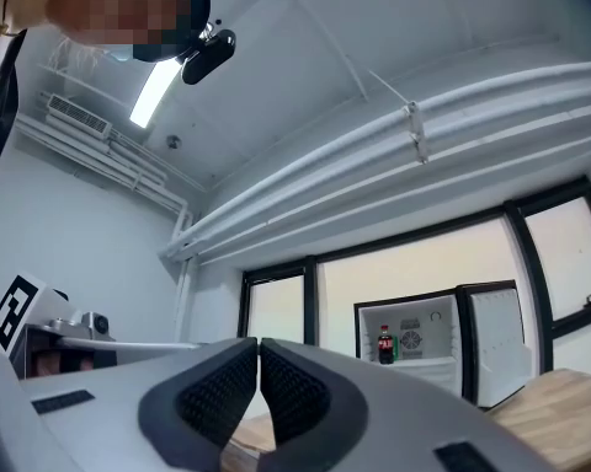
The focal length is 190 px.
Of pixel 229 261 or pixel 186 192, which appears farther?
pixel 186 192

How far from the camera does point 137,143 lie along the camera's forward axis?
1.895m

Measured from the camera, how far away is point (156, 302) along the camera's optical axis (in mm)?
1907

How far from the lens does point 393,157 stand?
1.023m

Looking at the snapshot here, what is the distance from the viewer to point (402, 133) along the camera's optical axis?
3.175ft

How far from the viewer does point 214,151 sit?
229.8 centimetres

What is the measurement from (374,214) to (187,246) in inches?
79.39

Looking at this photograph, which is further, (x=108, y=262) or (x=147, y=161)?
(x=147, y=161)

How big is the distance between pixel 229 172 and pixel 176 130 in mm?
961

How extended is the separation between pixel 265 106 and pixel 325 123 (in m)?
0.682

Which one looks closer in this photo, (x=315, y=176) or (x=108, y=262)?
(x=315, y=176)

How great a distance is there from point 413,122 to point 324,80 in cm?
129.9

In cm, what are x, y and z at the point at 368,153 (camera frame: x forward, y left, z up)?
(107.2, -45.0, 49.9)

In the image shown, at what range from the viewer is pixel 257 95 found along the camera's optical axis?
1708 millimetres

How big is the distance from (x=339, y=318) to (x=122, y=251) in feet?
8.528

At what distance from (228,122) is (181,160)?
0.999m

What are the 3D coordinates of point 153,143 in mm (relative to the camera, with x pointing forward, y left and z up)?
(1983, 1912, 1352)

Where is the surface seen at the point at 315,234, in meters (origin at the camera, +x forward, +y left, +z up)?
(1.524, -0.166, 0.016)

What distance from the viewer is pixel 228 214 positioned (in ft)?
4.869

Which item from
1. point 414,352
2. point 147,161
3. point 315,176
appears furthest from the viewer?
point 147,161

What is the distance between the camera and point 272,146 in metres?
2.270

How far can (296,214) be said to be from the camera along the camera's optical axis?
1.589 meters

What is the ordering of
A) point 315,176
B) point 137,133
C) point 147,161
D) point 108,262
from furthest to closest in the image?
point 147,161
point 137,133
point 108,262
point 315,176
